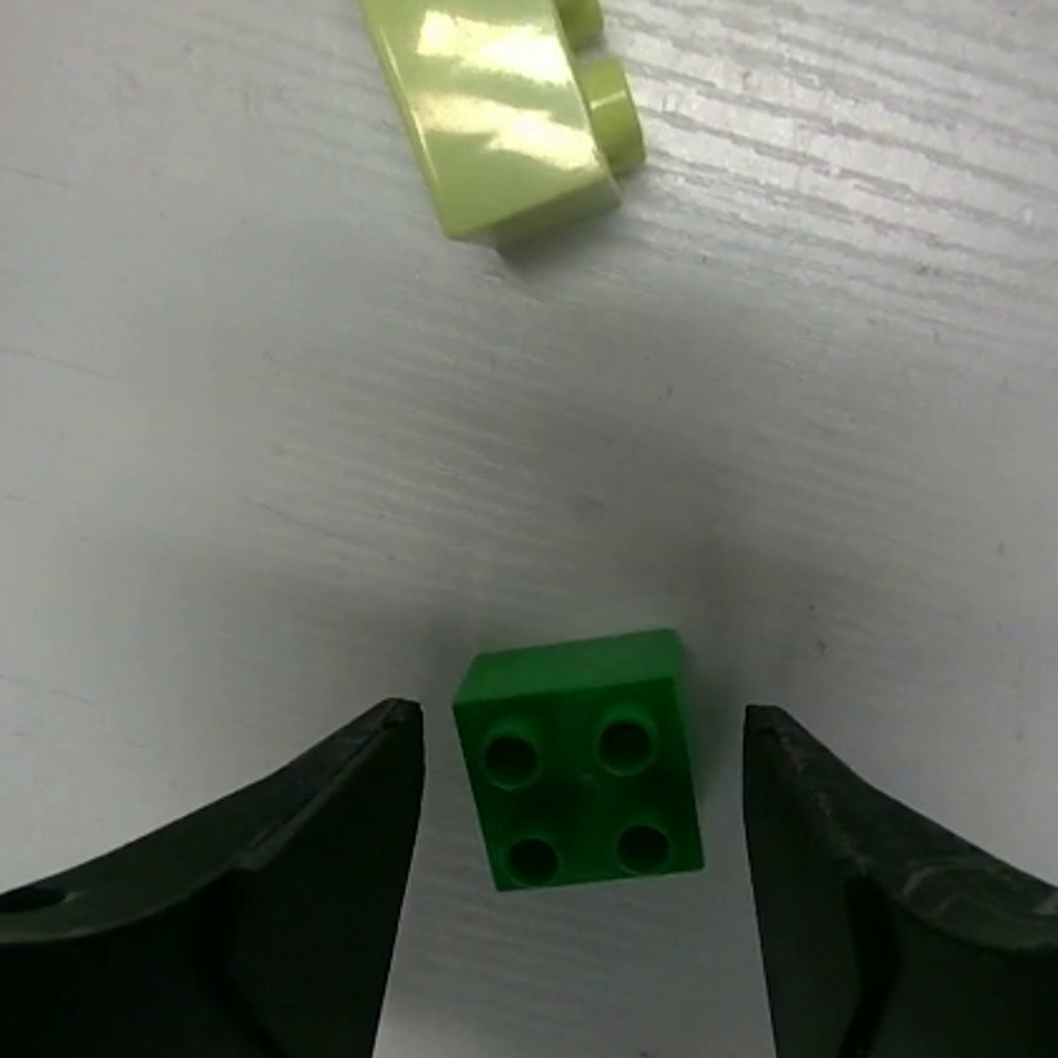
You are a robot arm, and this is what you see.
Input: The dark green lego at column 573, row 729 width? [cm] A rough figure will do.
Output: 3 cm
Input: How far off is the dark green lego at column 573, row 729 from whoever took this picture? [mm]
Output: 137 mm
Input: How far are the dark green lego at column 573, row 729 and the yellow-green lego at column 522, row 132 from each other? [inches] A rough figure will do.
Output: 3 in
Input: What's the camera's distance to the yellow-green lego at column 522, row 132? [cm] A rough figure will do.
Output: 10 cm
